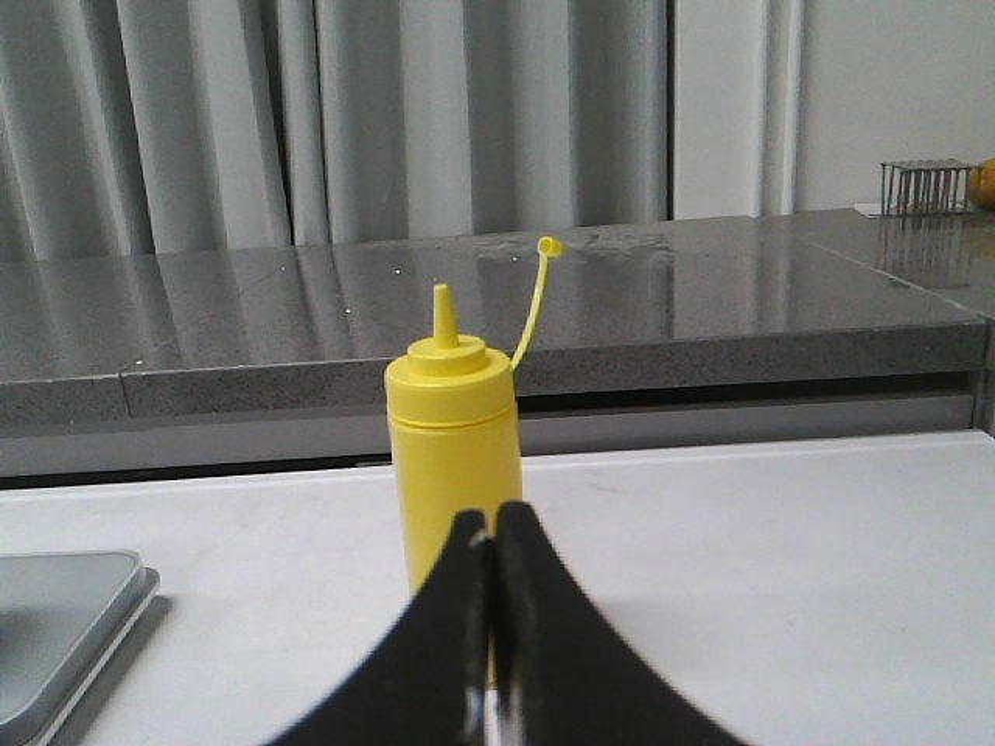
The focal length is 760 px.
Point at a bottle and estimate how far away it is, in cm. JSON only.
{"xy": [451, 389], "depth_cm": 35.0}
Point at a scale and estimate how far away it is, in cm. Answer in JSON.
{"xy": [70, 606], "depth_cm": 42.9}
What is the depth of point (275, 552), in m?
0.540
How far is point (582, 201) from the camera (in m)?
1.220
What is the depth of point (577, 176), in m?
1.197
